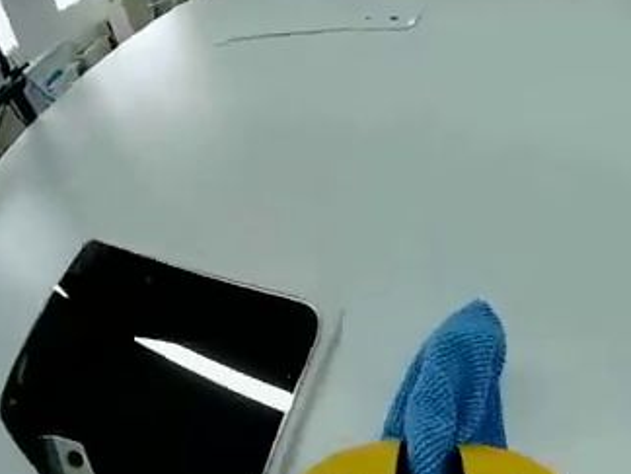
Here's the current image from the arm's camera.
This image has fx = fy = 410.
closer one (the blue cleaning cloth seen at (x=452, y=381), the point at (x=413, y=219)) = The blue cleaning cloth seen at (x=452, y=381)
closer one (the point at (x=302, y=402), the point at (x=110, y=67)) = The point at (x=302, y=402)
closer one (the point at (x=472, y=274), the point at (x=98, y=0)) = The point at (x=472, y=274)
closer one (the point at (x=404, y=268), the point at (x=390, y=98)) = The point at (x=404, y=268)
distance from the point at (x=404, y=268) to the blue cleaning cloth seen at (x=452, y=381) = 10 cm
